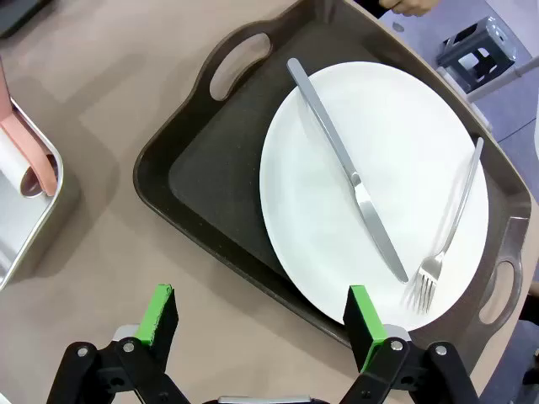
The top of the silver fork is 0.9 inches above the table.
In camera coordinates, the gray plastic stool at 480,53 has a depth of 53.1 inches.
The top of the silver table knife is 1.3 inches above the table.
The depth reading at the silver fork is 10.4 inches.
